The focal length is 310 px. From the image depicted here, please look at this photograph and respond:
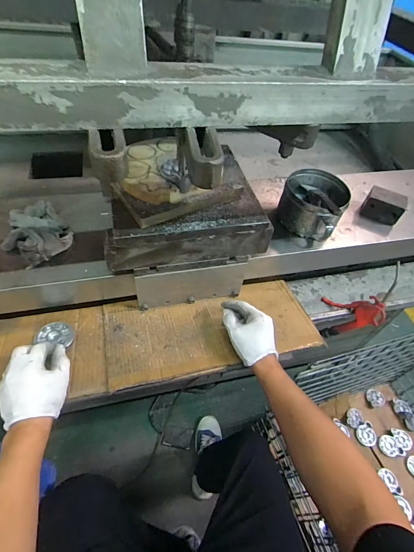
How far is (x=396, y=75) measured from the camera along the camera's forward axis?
32.5 cm

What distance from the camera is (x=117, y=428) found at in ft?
3.774

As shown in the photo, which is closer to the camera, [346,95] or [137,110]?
[137,110]

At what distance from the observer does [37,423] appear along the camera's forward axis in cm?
42.4

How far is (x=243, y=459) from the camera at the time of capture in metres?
0.702

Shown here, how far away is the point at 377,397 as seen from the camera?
4.076ft

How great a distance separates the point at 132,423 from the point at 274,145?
1184 millimetres

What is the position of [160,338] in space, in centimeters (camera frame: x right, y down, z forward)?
(-8.6, 11.6, 56.2)

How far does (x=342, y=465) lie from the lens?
0.382 m

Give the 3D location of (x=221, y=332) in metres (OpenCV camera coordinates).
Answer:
(0.029, 0.108, 0.589)

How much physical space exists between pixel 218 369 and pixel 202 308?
14.1 cm

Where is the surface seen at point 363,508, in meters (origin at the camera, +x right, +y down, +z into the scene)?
(0.178, 0.265, 0.349)

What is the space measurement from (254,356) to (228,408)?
847 mm

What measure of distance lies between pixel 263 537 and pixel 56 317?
0.558m

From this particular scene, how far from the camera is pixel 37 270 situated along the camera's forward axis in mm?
531

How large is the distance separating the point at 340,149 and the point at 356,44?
0.939 metres

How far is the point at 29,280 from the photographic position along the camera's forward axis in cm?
53.2

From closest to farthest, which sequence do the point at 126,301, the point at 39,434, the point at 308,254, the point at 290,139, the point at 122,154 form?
the point at 122,154
the point at 290,139
the point at 39,434
the point at 126,301
the point at 308,254

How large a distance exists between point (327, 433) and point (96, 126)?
45.5 cm

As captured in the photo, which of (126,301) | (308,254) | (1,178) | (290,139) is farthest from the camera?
(1,178)

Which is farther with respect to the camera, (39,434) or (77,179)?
(77,179)

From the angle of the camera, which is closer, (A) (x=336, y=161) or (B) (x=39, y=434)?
(B) (x=39, y=434)

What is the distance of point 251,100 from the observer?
29.3 cm
